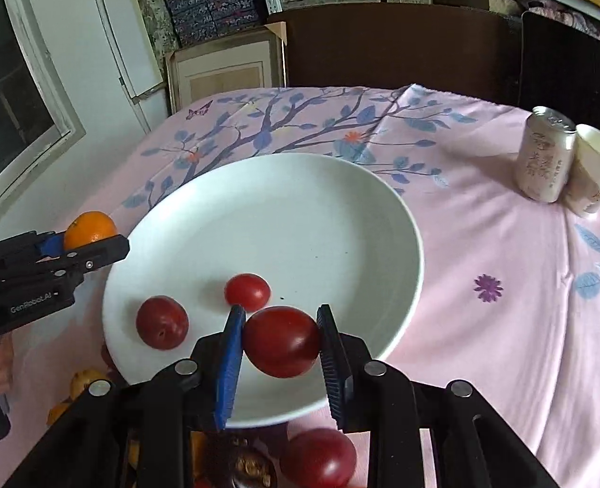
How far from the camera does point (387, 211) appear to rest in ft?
0.728

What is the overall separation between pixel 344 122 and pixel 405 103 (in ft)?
0.371

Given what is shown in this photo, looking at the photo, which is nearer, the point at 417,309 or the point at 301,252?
the point at 417,309

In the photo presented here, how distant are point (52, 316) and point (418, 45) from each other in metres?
1.143

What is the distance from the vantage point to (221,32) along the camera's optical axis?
3.499ft

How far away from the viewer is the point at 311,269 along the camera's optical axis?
22.5 cm

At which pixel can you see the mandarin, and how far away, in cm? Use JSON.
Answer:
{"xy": [88, 227], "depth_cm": 16.8}

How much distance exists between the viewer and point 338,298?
204mm

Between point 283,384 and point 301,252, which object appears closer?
point 283,384

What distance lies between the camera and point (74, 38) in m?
0.712

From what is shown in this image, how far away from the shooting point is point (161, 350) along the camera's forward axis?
0.187 m

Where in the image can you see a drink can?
(545, 154)

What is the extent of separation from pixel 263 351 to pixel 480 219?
23.4 cm

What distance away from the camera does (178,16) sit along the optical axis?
104.3 cm

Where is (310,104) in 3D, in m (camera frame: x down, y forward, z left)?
(-0.224, 0.434, -0.020)

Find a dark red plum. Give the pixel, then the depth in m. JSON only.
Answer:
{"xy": [282, 341], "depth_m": 0.104}

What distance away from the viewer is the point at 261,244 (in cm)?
25.3

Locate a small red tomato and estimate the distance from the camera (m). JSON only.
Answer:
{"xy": [247, 291], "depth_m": 0.192}

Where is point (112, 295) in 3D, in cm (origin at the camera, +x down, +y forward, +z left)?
(4.4, 20.6, 15.6)

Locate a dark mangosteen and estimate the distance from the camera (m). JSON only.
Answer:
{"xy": [240, 471], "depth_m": 0.113}

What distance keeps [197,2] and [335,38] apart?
740mm

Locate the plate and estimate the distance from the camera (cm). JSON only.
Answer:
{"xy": [304, 211], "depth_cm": 26.7}

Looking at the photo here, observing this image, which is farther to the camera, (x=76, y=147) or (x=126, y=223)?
(x=76, y=147)
